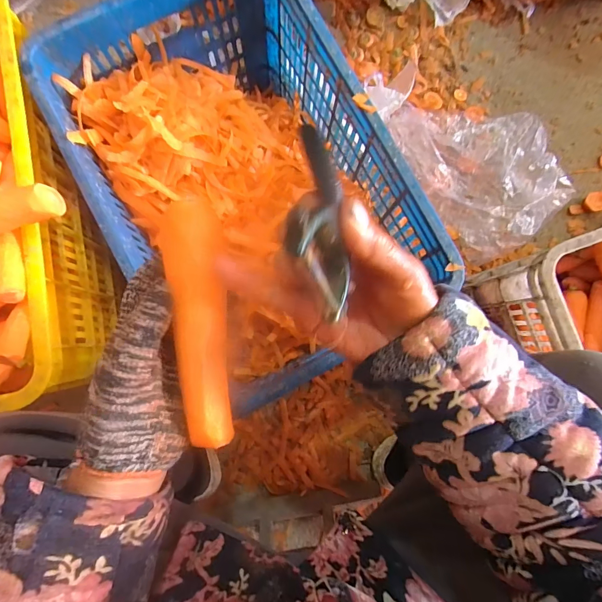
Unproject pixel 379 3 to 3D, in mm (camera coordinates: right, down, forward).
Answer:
(154, -585, 694)

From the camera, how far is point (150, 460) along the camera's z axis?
0.220 meters

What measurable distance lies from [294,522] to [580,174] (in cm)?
83.5

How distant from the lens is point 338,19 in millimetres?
698

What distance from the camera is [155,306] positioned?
0.680 ft

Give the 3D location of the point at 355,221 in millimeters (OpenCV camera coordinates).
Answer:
(27, -39, 172)

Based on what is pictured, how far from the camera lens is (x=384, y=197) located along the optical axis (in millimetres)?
482

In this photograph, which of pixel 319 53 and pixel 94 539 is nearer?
pixel 94 539

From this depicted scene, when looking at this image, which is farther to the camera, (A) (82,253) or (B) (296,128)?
(B) (296,128)

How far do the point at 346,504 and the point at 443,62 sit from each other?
0.865 metres

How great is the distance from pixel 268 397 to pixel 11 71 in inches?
18.60

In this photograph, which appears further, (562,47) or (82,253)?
(562,47)

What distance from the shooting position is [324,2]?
2.275ft

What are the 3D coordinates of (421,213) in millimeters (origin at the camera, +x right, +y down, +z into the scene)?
(144, -105, 424)

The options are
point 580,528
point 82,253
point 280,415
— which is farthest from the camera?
point 280,415

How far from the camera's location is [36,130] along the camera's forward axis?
0.446 m

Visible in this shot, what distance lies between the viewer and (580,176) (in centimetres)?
65.8

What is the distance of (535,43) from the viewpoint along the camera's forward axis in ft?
2.266

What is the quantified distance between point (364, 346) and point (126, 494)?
0.580 ft

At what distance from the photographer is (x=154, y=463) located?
0.223 metres

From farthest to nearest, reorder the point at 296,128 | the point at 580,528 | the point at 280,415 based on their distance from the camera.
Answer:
the point at 280,415 > the point at 296,128 > the point at 580,528

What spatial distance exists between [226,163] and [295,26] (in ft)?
0.643

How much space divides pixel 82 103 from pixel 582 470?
0.609 meters
